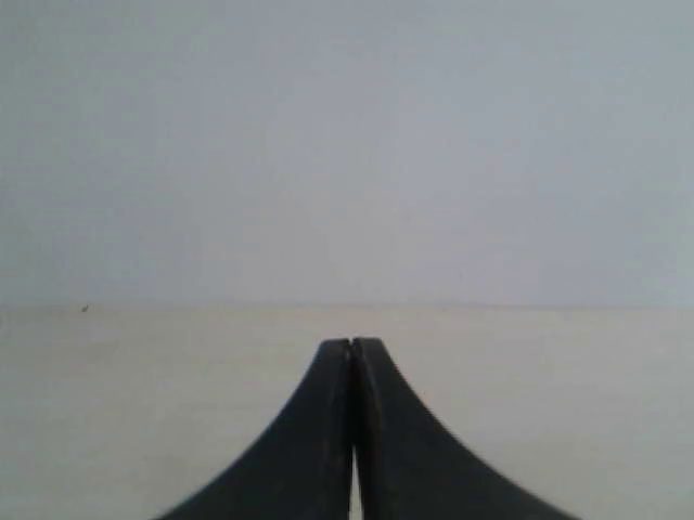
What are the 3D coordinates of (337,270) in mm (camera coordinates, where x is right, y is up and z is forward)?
(-9, -45, 692)

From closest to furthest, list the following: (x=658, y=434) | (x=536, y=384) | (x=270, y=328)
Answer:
(x=658, y=434)
(x=536, y=384)
(x=270, y=328)

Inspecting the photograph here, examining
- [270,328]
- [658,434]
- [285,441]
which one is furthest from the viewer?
[270,328]

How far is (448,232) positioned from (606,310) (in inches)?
10.06

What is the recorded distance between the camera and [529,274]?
0.714 m

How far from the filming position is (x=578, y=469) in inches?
17.29

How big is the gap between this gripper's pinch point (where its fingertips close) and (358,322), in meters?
0.555

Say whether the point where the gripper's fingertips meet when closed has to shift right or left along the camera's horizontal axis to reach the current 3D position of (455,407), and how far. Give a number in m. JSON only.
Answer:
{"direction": "right", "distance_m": 0.104}

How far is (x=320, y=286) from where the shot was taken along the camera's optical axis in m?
0.699

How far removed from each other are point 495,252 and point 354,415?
24.76 inches

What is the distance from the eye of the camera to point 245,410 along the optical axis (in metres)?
0.494

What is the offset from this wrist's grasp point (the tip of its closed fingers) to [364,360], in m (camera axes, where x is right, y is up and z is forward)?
(0.002, 0.008, -0.017)

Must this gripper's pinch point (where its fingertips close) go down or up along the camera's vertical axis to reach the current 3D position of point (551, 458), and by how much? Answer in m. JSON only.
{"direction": "down", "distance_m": 0.154}

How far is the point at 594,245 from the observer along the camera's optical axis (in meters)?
0.705

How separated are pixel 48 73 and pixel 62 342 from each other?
0.965ft

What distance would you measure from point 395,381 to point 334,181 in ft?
1.843

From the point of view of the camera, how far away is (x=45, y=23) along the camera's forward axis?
22.20 inches

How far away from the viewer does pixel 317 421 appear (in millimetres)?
82

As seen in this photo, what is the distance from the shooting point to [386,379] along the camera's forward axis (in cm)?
9.5

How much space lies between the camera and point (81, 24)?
1.859ft

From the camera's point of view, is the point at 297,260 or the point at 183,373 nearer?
the point at 183,373

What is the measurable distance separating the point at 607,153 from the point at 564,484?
0.410 m

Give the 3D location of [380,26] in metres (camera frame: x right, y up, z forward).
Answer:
(0.038, 0.230, 0.589)

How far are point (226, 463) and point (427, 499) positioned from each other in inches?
16.15

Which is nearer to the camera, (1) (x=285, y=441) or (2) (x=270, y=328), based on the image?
(1) (x=285, y=441)

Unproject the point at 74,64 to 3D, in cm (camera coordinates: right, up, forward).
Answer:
(-29.2, 18.5, 58.1)
